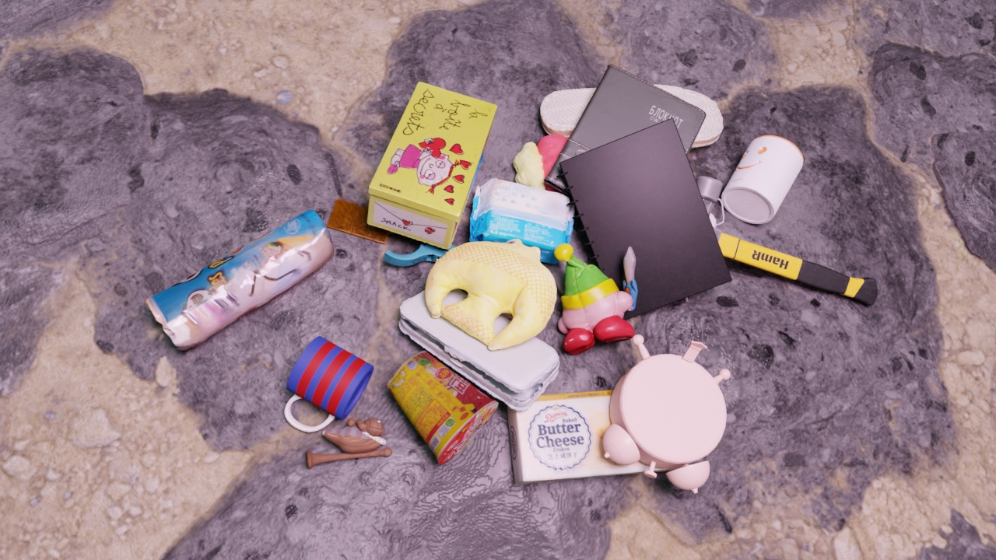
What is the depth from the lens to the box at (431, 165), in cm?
95.8
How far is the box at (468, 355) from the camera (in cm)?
89.5
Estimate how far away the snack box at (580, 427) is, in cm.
89.4
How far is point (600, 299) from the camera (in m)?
0.88
